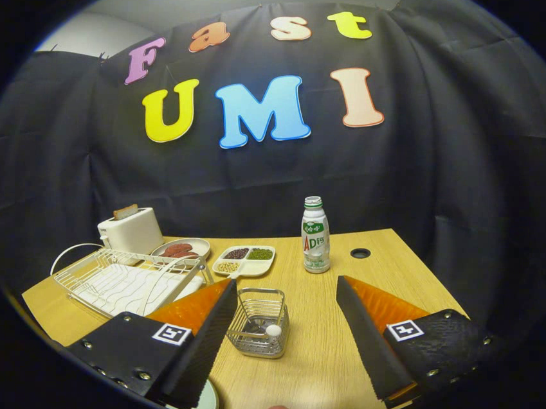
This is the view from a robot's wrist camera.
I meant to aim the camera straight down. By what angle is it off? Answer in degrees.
77°
